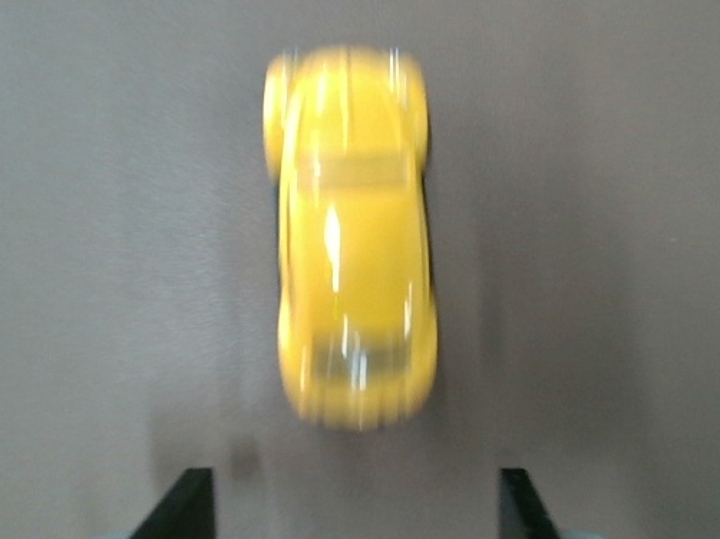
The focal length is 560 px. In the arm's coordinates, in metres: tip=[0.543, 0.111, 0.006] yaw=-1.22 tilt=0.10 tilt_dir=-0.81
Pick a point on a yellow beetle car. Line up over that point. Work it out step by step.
Yellow beetle car: pixel (344, 109)
Going straight down, the gripper lands at: (355, 465)
Offset right in the picture: about -0.001 m
Offset up in the picture: about 0.104 m
Picture right, in the arm's axes = (cos(yaw), sin(yaw)) = (cos(-1.22), sin(-1.22)) = (0.344, -0.939)
Picture up, in the arm's axes = (-sin(yaw), cos(yaw)) = (0.939, 0.344)
Move = offset right * picture right + offset up * picture up = -0.001 * (0.344, -0.939) + 0.104 * (0.939, 0.344) = (0.097, 0.037) m
Goal = tip + move = (0.543, 0.111) + (0.097, 0.037) = (0.640, 0.148) m
Distance to move = sqrt(0.097^2 + 0.037^2) = 0.104 m
Lined up already (within 0.02 m)? 0.104 >= 0.02, so no
